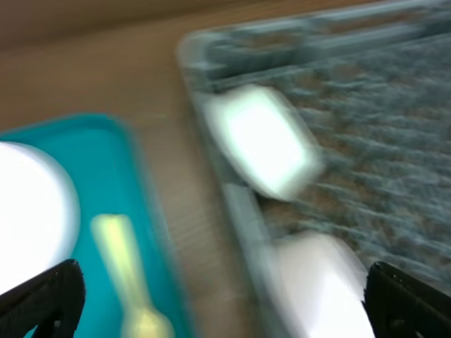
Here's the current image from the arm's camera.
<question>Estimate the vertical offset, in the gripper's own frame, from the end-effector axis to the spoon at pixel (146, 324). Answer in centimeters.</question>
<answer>20 cm down</answer>
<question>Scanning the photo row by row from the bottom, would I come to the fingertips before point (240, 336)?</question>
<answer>no</answer>
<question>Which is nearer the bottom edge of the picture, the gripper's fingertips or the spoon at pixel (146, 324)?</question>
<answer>the spoon at pixel (146, 324)</answer>
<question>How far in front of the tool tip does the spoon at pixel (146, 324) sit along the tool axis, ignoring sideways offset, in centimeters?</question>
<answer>14 cm</answer>
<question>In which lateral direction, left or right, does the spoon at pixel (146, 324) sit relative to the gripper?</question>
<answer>left</answer>
